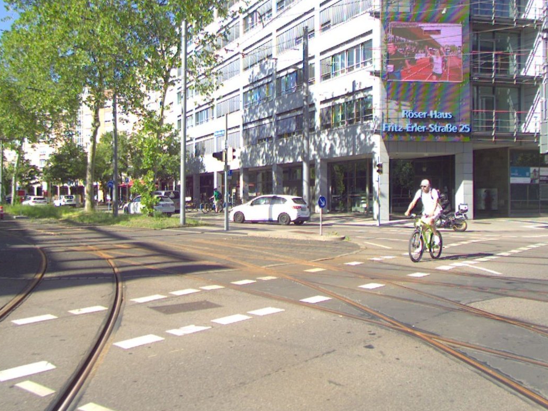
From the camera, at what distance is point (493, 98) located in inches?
1398

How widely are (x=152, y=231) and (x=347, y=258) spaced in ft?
33.8

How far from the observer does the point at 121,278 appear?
911 cm

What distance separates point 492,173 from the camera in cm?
3624

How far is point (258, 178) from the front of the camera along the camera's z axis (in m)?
50.1

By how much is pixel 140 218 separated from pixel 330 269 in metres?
16.8

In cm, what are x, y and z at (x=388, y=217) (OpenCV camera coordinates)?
(650, 66, 3139)

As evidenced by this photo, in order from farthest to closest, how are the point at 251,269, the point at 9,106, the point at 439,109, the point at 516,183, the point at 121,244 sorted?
the point at 9,106 → the point at 516,183 → the point at 439,109 → the point at 121,244 → the point at 251,269

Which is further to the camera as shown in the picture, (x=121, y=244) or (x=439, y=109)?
(x=439, y=109)

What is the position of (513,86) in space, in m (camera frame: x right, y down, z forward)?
(14.91, -7.19, 34.95)

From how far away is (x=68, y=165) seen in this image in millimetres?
63108

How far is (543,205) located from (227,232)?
24.8m

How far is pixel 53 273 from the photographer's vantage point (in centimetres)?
966

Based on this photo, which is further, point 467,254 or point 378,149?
point 378,149

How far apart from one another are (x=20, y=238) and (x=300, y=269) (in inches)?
430

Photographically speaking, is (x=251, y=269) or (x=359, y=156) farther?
(x=359, y=156)

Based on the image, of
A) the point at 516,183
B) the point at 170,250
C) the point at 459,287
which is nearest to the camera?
the point at 459,287

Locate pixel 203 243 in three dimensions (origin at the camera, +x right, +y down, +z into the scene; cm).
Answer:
(-215, 111, 1560)

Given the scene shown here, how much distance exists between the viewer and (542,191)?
3604 cm

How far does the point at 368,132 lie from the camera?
32270 mm

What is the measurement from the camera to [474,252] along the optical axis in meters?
14.4

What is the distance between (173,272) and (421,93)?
26.1 metres

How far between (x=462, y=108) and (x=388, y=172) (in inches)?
207
